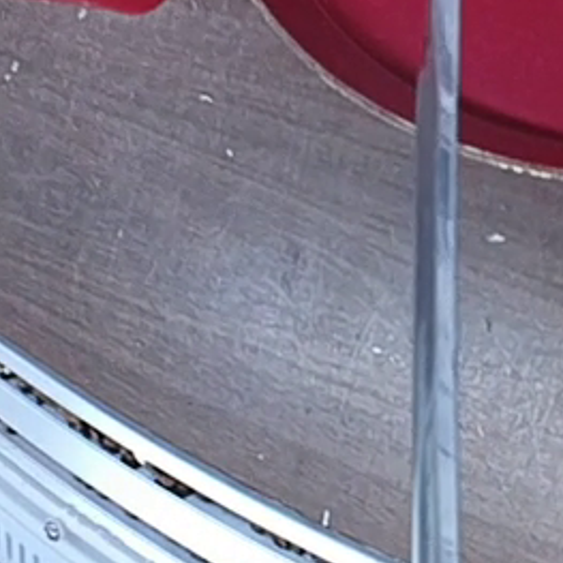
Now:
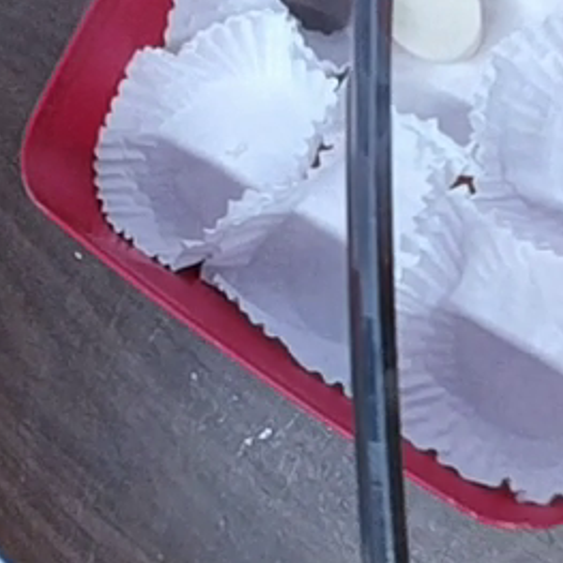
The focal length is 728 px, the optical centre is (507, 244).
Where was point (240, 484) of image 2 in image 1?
[6, 109]
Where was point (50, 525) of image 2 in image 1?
out of view
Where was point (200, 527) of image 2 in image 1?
out of view
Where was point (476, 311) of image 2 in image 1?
out of view
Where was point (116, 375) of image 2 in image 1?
out of view
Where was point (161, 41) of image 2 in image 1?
out of view
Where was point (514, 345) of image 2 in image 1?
out of view
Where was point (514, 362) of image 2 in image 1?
out of view
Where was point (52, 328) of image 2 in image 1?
out of view
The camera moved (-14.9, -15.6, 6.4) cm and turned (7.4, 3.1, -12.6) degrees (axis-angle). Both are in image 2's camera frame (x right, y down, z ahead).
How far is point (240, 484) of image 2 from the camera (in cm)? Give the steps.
Match in image 1: (6, 109)
Lens distortion: too large to triangulate
Estimated depth ~ 21.4 cm
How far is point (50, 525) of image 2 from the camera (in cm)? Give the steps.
Match in image 1: out of view, so can't triangulate
Estimated depth ~ 22.7 cm
